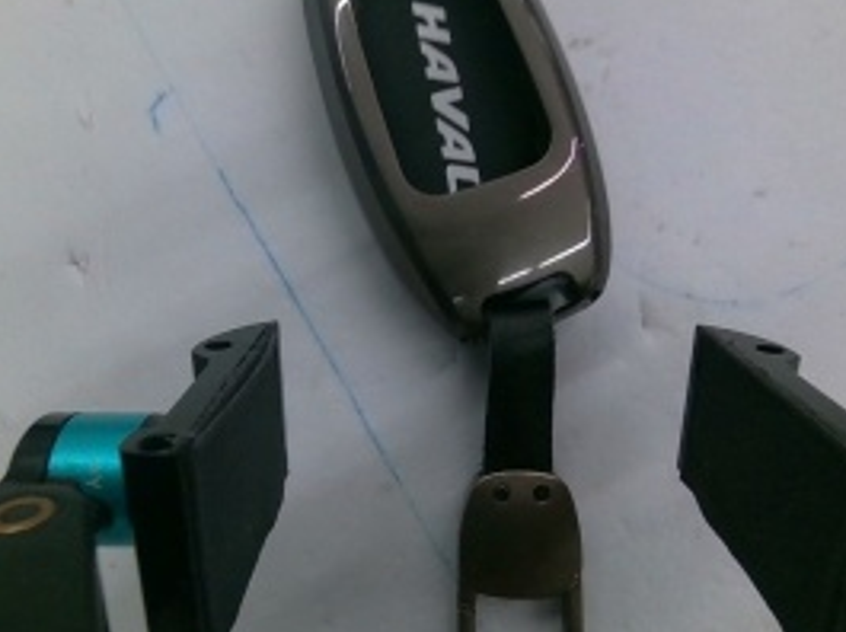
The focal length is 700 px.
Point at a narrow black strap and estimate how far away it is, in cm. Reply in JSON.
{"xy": [518, 419], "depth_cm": 11.6}
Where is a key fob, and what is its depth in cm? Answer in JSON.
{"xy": [461, 135], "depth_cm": 11.6}
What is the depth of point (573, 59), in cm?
13.4
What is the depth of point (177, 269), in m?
0.134
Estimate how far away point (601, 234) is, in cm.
11.4
